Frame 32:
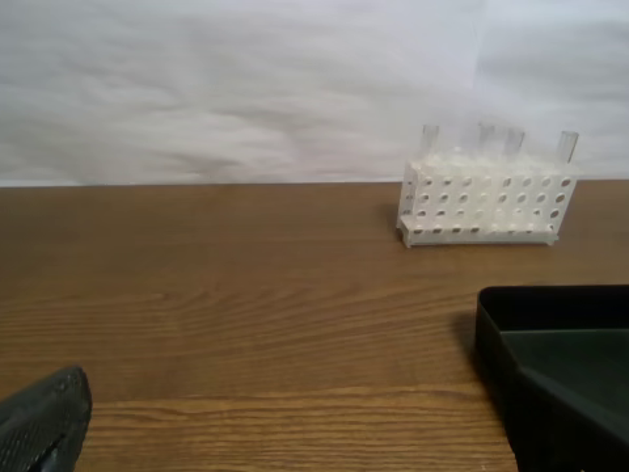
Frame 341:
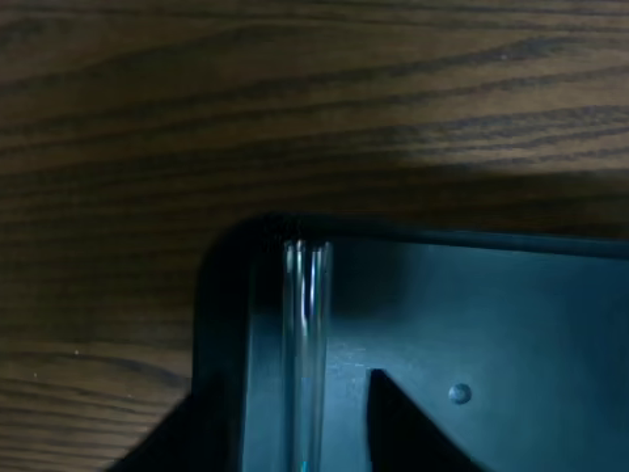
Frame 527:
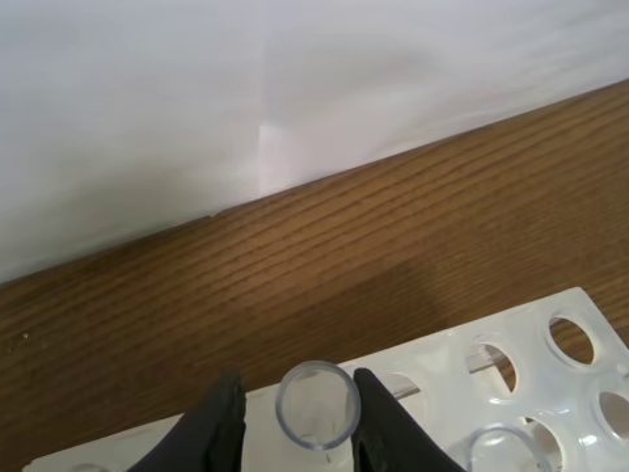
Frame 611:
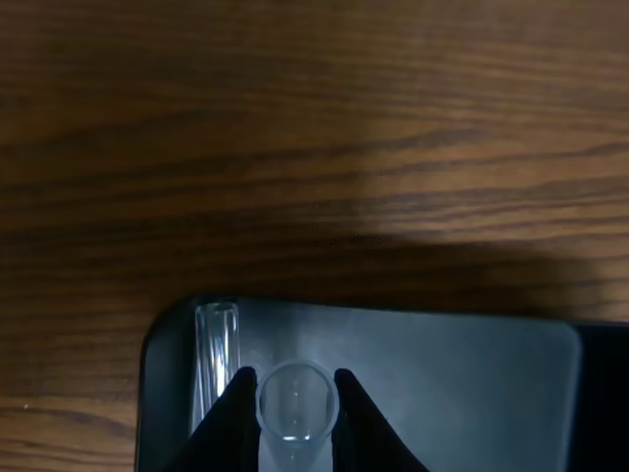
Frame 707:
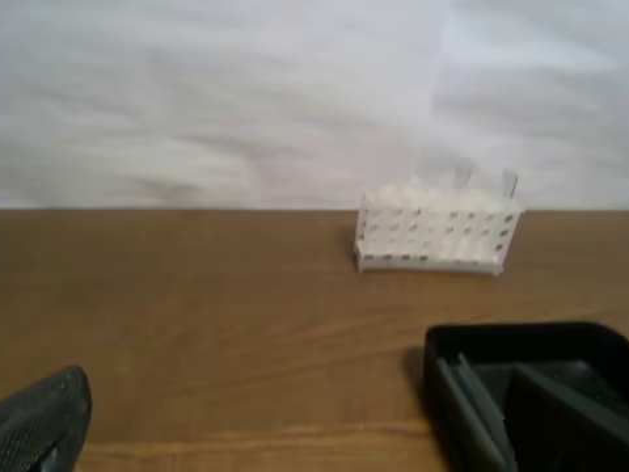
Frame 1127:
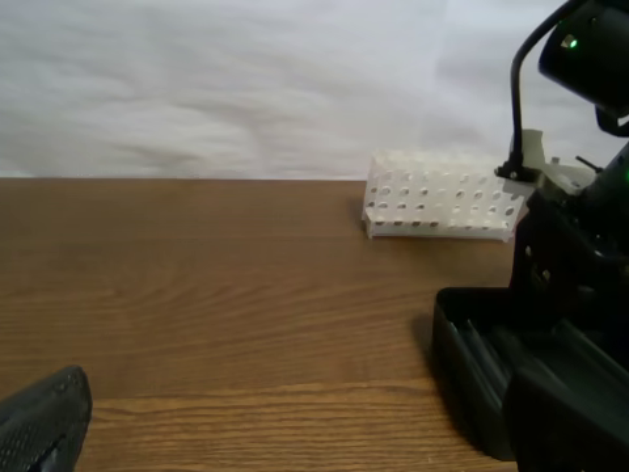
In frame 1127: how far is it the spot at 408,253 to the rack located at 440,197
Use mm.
approximately 75 millimeters
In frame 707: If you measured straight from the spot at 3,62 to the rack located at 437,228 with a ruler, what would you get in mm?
approximately 563 millimeters
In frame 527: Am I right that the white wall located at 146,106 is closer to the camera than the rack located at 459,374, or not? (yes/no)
no
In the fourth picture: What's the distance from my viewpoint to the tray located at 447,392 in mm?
approximately 186 millimeters
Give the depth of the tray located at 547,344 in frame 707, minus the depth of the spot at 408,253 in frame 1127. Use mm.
-94 millimeters
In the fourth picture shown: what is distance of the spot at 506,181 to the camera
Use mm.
approximately 185 millimeters
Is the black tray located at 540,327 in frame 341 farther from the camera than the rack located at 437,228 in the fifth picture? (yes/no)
no
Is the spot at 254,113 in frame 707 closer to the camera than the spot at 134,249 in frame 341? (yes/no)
no
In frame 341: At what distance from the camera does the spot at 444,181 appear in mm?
approximately 159 millimeters
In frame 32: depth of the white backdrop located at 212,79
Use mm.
approximately 556 millimeters
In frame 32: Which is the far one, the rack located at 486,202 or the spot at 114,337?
the rack located at 486,202
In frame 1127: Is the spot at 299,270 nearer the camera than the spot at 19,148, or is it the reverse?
the spot at 299,270
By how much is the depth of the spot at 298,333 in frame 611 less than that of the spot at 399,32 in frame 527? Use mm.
42 millimeters
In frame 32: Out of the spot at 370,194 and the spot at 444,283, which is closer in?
the spot at 444,283
